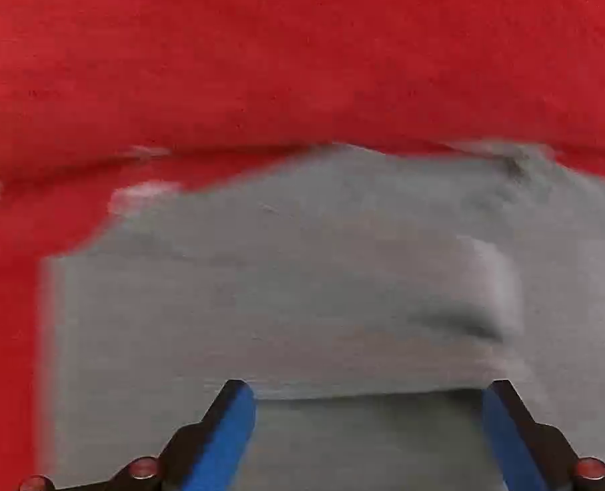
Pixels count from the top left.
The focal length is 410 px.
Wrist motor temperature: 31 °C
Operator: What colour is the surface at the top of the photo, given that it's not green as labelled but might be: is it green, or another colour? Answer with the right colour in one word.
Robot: Red
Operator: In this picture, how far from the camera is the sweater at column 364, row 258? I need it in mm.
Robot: 213
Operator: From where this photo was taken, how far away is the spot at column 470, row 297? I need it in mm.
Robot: 197
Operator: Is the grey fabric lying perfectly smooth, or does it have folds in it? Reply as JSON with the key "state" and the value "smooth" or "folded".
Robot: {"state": "folded"}
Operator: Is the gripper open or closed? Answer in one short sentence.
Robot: The gripper is open.
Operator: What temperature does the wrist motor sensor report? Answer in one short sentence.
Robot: The wrist motor sensor reports 31 °C.
